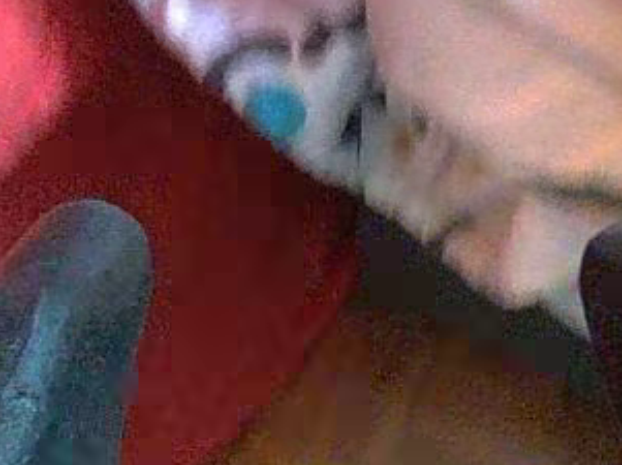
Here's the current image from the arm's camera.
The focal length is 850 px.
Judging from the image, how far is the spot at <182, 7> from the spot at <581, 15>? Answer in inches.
6 inches
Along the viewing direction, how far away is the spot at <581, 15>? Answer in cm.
26 centimetres
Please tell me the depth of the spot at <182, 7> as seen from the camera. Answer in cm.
31 centimetres
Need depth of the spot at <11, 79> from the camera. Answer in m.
0.30 metres
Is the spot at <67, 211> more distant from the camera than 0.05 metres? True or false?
true
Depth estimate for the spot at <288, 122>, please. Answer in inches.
13 inches
